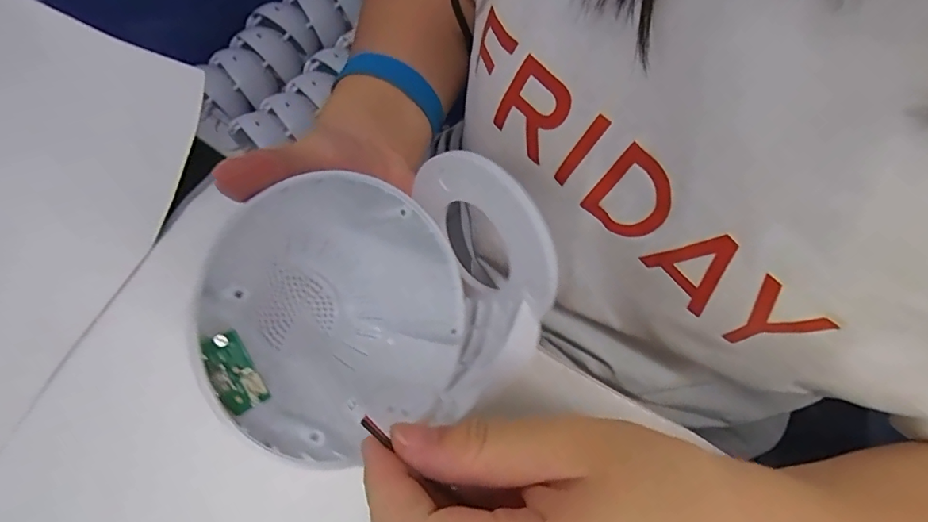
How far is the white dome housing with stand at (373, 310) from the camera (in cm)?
20.5
